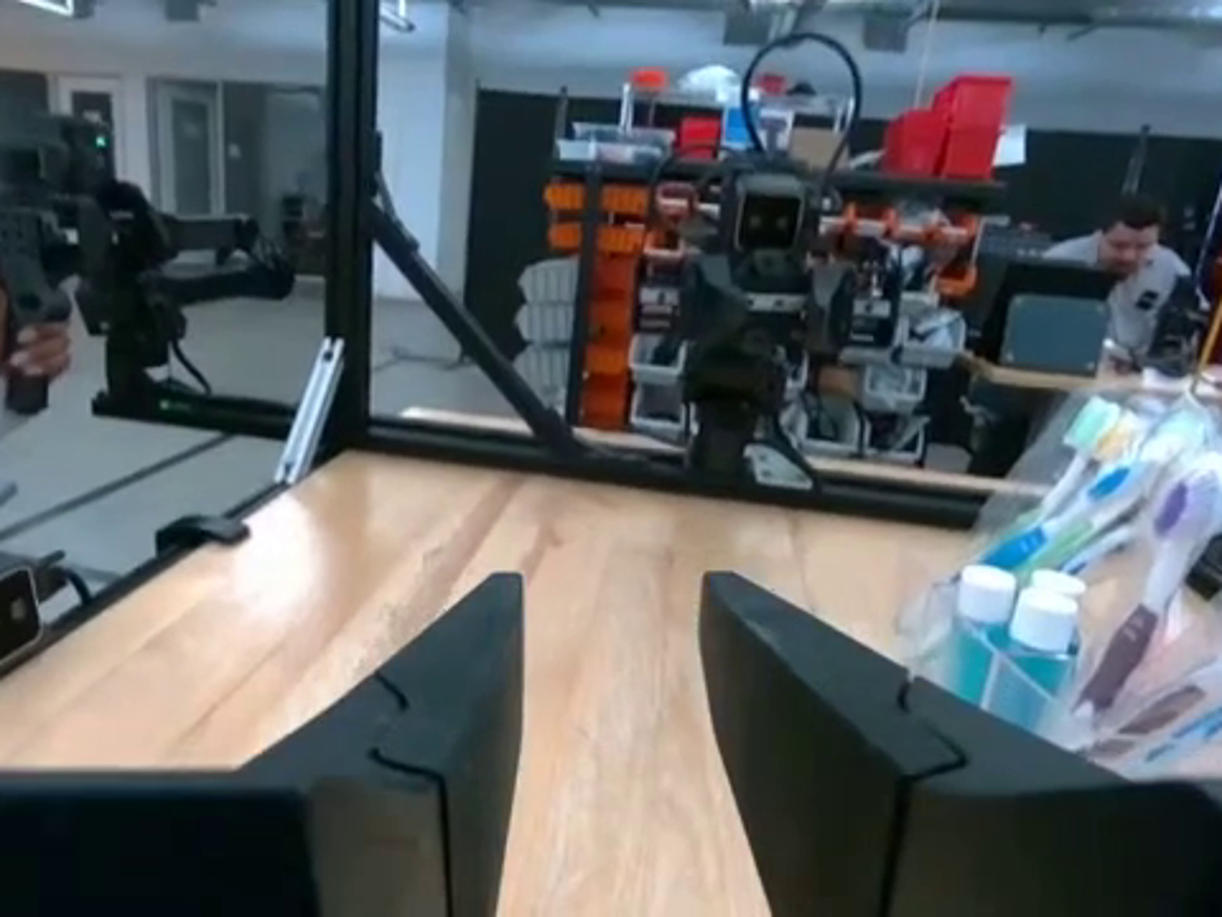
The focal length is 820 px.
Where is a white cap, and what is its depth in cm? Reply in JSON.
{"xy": [1045, 612], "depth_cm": 35.6}
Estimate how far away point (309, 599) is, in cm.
51.6
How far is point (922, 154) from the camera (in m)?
2.084
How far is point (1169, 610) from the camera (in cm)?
31.7
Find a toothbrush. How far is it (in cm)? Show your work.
Location: (1185, 518)
Edge pixels: (1082, 716), (1219, 455)
Span in the image = √((1219 − 1082)² + (716 − 455)²) = 295 px
Actual span ≈ 11.8 cm
Distance = focal length × actual span ÷ span in the image = 820 × 11.8 ÷ 295 = 32.8 cm
